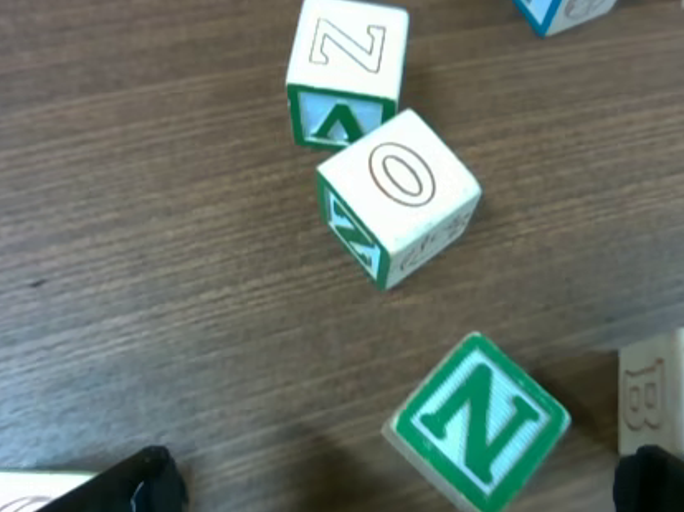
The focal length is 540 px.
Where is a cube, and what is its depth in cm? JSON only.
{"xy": [478, 426], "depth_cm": 11.6}
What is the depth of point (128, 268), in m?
0.15
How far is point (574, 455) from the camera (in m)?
0.15
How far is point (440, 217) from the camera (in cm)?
13.2
